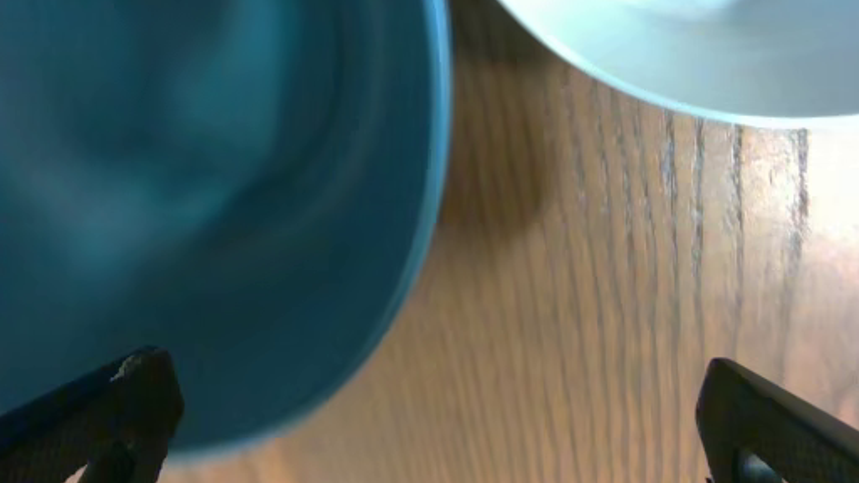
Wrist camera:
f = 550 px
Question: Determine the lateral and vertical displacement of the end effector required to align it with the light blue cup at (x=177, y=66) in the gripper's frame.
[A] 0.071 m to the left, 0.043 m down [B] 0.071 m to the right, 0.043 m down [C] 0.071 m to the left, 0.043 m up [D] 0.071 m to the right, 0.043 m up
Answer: [C]

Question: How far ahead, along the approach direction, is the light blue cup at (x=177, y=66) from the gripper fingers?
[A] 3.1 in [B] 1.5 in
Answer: [A]

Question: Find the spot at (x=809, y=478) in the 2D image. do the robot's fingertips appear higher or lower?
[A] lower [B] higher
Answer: [B]

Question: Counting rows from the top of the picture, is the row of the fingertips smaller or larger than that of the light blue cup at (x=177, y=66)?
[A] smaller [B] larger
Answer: [B]

